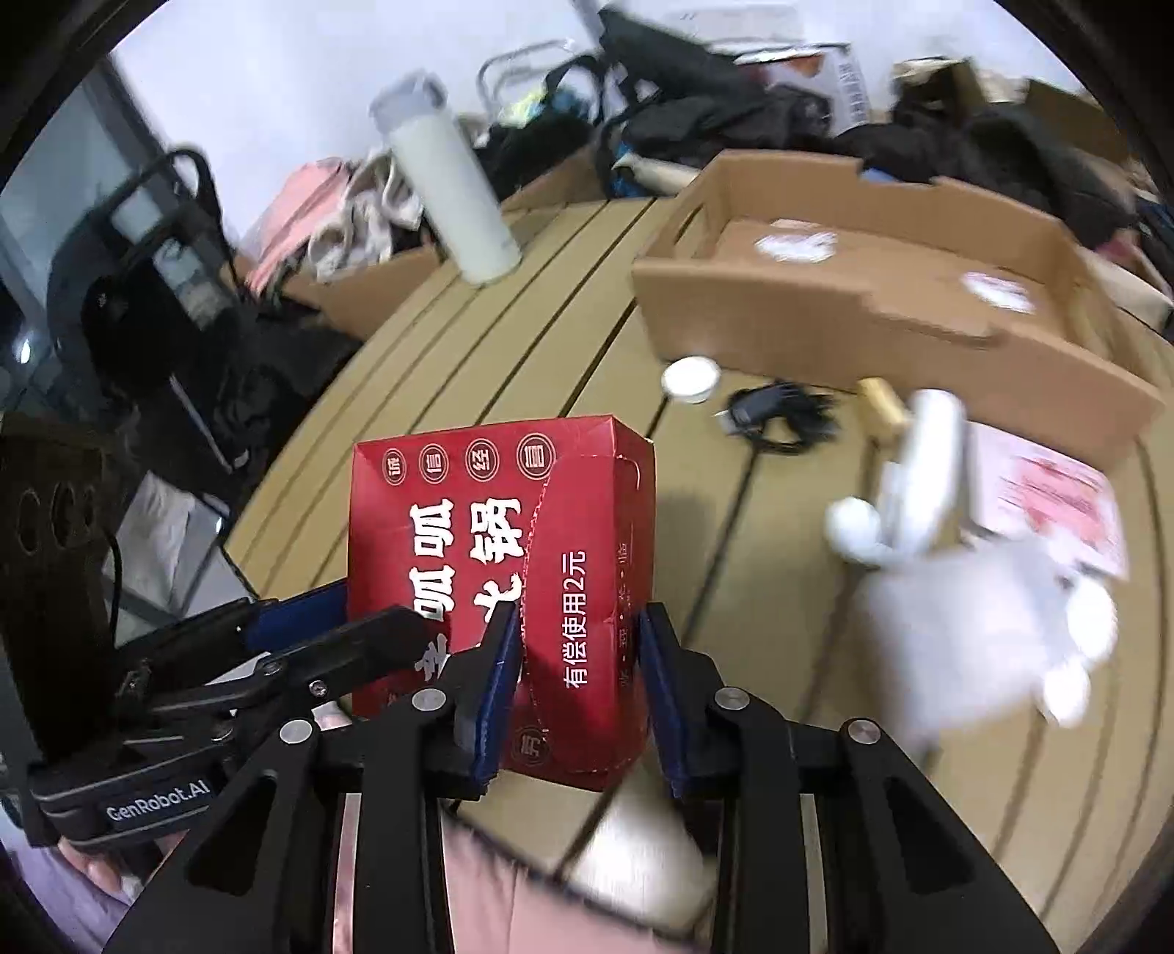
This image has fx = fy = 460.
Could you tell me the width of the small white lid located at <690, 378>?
3.3 cm

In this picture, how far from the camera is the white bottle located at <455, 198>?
33.3 cm

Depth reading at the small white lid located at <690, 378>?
23.8 cm

